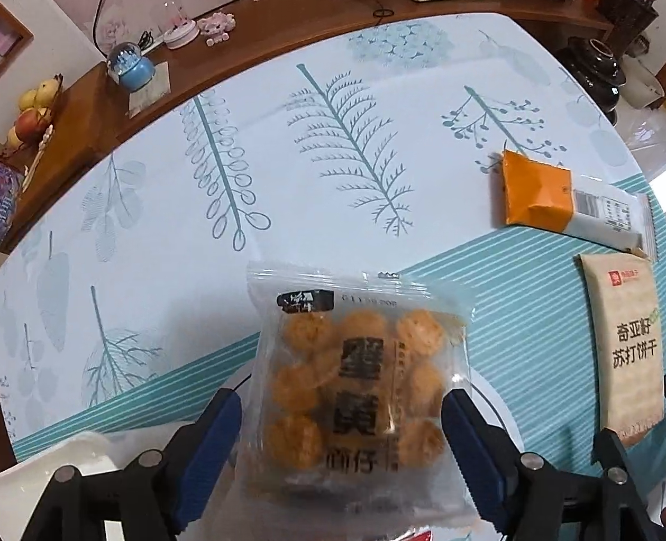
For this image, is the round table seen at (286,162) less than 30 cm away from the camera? Yes
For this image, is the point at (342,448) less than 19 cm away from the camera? Yes
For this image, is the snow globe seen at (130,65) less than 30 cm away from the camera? No
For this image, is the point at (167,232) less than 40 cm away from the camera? Yes
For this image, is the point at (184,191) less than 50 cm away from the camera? Yes
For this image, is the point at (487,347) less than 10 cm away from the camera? No
